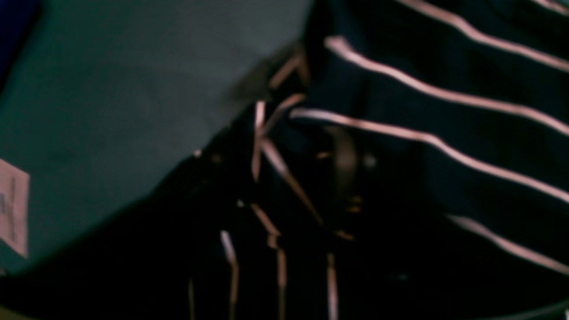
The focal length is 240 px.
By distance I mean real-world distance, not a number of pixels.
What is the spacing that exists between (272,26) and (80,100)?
13.4 cm

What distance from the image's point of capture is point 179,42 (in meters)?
0.14

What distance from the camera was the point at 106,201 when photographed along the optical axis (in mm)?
156

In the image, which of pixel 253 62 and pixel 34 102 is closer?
pixel 253 62

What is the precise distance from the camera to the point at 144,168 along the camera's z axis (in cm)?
14.7

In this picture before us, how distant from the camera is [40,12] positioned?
16.1 cm

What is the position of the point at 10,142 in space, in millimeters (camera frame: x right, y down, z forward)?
(-204, -15, 172)

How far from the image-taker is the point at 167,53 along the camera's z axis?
0.451 feet

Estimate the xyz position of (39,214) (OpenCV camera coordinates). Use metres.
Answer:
(-0.181, 0.038, 0.171)

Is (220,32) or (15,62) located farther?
(15,62)

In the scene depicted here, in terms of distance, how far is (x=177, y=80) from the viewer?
0.14 m

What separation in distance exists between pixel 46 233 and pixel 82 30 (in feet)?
0.47

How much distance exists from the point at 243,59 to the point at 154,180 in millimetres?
89

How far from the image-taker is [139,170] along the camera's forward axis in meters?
0.15

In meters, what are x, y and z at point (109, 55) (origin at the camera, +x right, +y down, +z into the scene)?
(-0.111, -0.066, 0.148)

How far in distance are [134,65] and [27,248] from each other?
6.48 inches

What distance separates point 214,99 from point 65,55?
0.12m

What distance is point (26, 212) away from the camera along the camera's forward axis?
17.4 centimetres

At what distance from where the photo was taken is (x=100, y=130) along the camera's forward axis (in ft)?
0.50

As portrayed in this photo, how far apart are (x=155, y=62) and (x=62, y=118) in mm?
82
